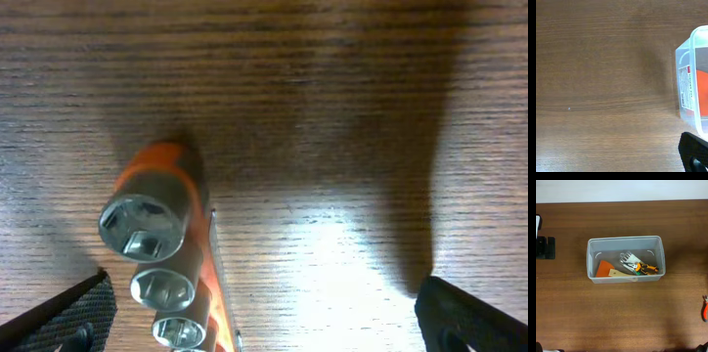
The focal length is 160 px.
Right or left: which way to slide the gripper toward the container @ (x=685, y=86)?
Right

